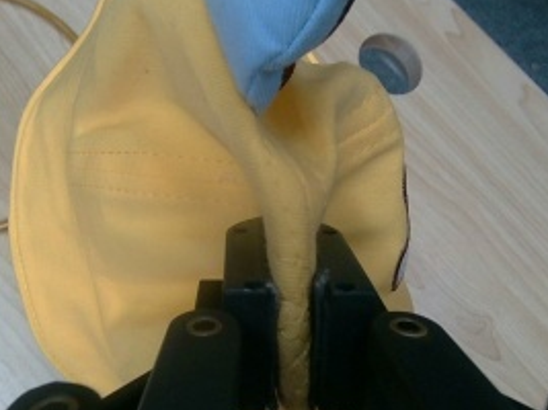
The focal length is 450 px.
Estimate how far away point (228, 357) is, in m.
0.07
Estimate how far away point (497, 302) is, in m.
0.30
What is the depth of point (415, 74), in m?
0.33
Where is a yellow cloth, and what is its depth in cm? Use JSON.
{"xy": [152, 162], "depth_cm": 13.2}
